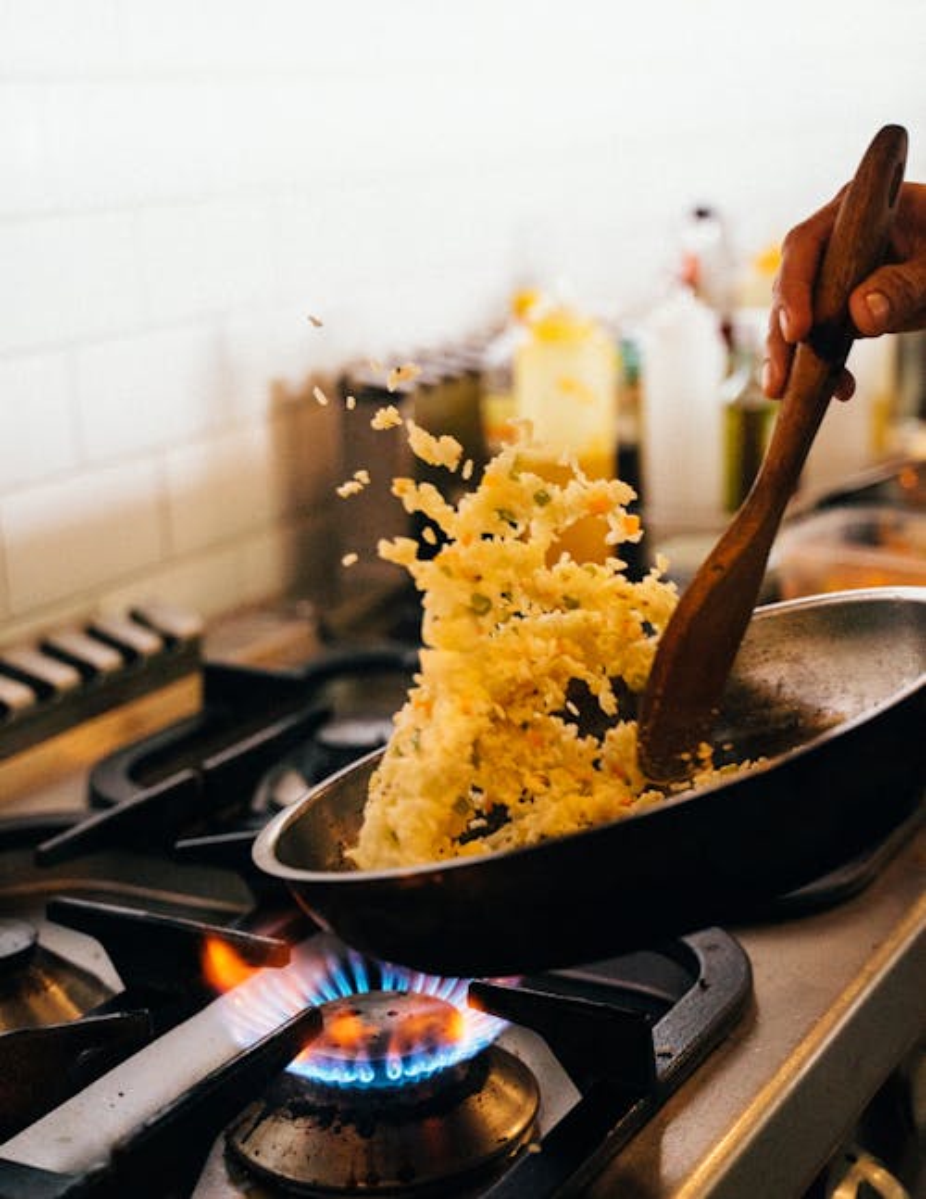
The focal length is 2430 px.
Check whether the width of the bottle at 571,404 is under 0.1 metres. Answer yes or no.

Yes

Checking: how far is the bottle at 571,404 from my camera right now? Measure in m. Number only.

1.826

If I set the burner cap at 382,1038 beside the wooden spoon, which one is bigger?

wooden spoon

